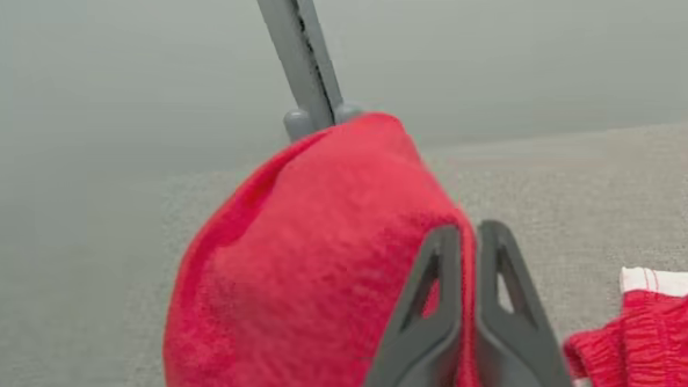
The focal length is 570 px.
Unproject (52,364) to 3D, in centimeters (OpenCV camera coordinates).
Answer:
(-14.8, 8.7, 33.4)

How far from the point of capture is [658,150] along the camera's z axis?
1.198ft

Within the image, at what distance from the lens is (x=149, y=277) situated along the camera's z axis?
373 millimetres

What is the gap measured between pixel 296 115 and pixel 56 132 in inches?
12.03

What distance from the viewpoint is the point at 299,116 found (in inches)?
29.13

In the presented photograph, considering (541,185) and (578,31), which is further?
(578,31)

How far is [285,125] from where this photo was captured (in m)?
0.753

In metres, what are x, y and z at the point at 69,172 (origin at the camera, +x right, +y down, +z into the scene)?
(-0.357, -0.031, 0.831)

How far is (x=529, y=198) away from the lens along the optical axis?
1.152 ft

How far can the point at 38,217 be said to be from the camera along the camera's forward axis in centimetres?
46.0

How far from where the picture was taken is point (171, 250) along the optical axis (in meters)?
0.389

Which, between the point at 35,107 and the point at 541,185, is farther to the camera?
the point at 35,107

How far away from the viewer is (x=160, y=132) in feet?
2.544

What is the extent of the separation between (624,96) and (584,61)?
8.0 cm

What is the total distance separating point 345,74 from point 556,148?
1.193 feet

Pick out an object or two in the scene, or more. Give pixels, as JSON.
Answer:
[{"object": "garment", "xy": [295, 329]}]

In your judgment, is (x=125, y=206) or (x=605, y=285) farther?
(x=125, y=206)

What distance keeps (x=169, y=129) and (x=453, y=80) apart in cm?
36.3
